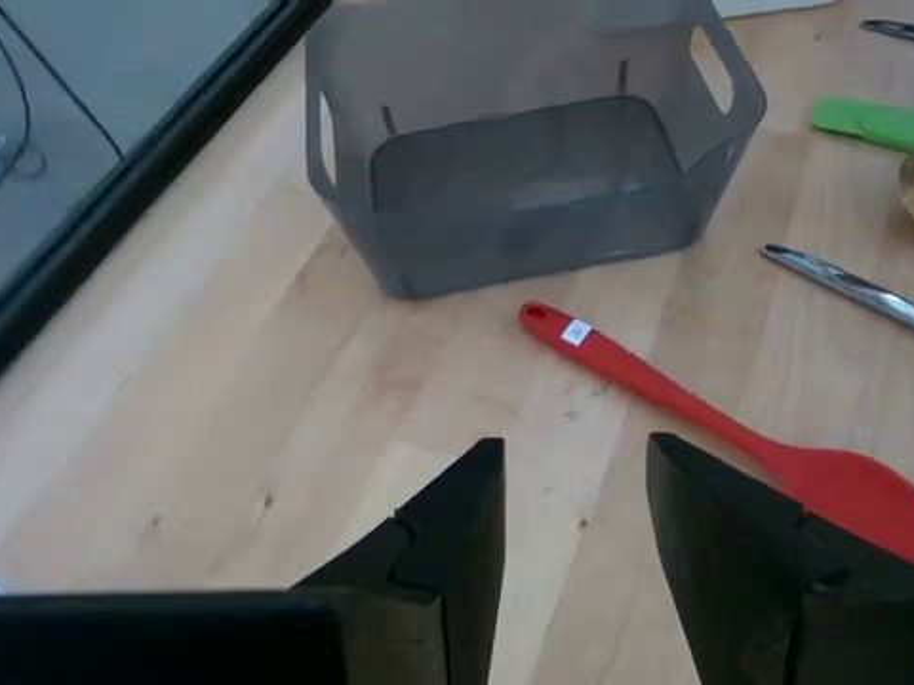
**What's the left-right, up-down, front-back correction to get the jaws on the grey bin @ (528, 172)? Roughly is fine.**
Should be 3mm left, 30mm up and 269mm forward.

